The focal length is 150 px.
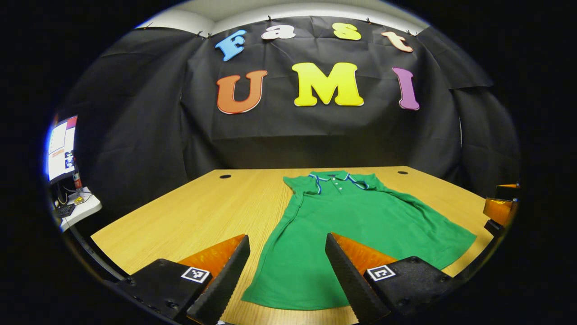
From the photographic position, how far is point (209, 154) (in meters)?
0.72

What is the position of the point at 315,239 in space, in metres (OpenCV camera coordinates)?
(0.047, 0.149, 0.221)

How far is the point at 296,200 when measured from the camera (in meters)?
0.36

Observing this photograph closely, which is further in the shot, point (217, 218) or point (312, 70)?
point (312, 70)

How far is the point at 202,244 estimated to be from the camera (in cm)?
19.2

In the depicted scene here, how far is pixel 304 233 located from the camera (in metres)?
0.24

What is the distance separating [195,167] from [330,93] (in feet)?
2.81

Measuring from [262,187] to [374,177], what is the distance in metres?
0.42

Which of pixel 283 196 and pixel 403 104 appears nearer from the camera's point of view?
pixel 283 196

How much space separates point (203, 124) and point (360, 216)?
826 millimetres

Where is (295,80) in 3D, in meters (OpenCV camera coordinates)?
(0.033, -0.476, 0.606)

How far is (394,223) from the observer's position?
21.5 centimetres

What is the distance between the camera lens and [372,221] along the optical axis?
24.0 cm

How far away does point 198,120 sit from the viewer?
65.3cm

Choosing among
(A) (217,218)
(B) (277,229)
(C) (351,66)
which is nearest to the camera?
(B) (277,229)

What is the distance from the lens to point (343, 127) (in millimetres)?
625

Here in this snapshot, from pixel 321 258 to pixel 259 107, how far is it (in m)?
0.70

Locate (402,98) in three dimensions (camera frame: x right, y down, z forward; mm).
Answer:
(657, -432, 554)

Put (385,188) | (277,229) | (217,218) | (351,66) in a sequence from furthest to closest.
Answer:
(351,66) → (385,188) → (217,218) → (277,229)

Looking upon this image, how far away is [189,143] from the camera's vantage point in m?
0.69

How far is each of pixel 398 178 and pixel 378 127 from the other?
1.025 ft

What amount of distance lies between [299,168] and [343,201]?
14.96 inches

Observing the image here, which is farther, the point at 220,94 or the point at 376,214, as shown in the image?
the point at 220,94
